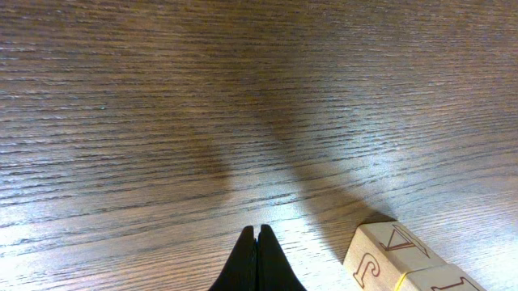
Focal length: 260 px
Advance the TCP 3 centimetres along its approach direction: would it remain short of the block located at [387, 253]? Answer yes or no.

no

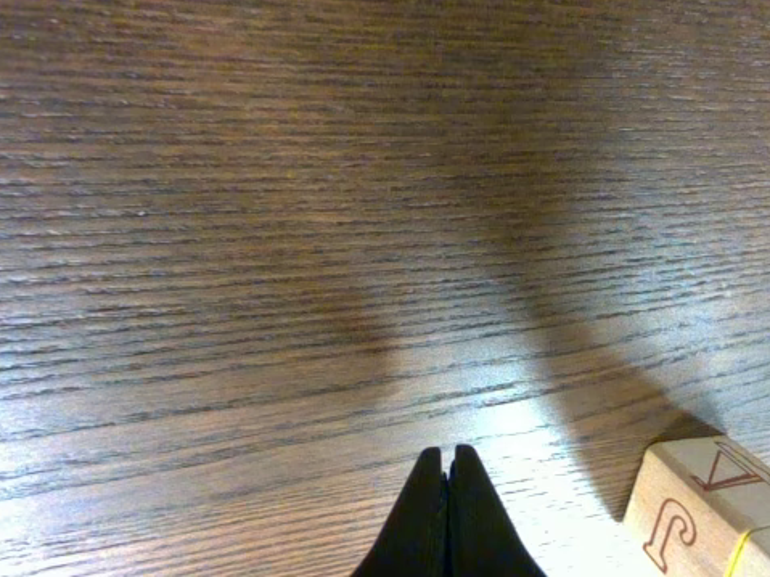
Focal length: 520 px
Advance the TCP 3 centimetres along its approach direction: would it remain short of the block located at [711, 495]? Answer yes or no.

no

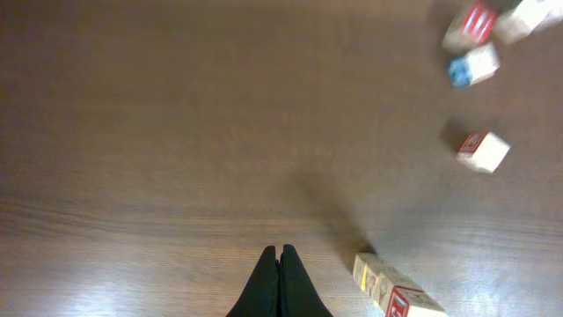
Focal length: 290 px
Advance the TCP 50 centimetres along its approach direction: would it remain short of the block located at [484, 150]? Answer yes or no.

no

